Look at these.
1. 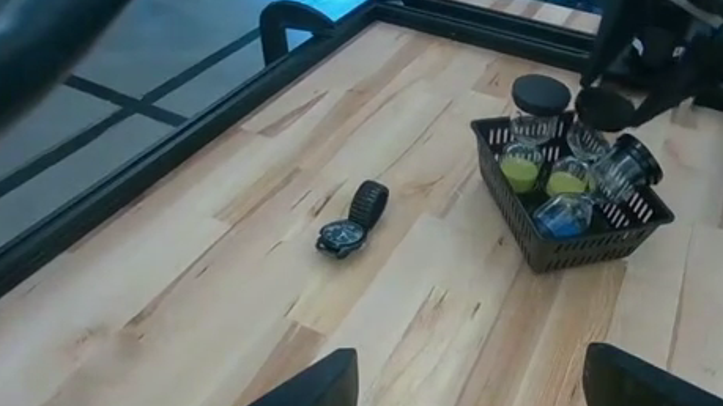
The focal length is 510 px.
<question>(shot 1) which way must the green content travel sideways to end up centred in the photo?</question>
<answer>left</answer>
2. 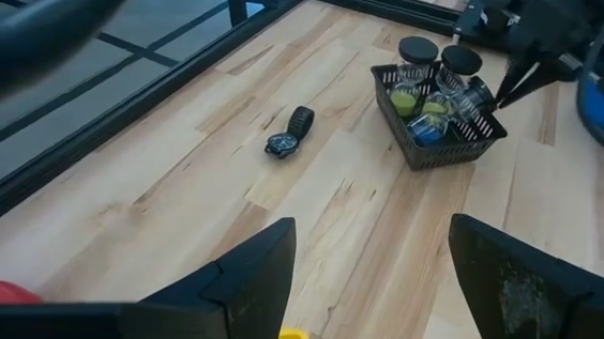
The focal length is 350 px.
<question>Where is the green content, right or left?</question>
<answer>right</answer>
